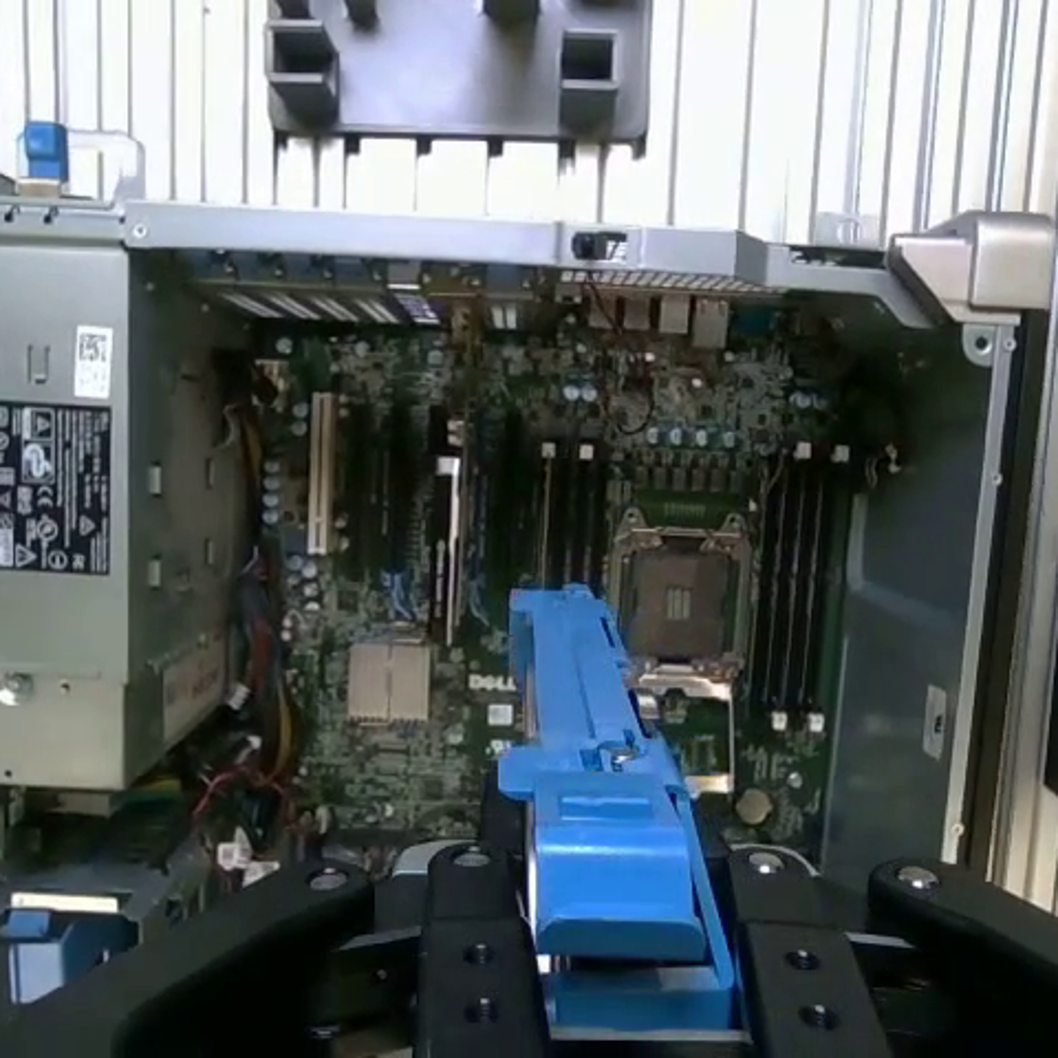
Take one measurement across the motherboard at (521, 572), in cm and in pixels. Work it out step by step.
Physical size ≈ 31.1 cm
Edge pixels: (279, 569), (841, 578)
Size in the image = √((841 - 279)² + (578 - 569)²) = 562 px
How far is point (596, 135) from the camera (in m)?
0.473
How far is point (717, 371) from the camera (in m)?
0.470
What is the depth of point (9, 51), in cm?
47.0
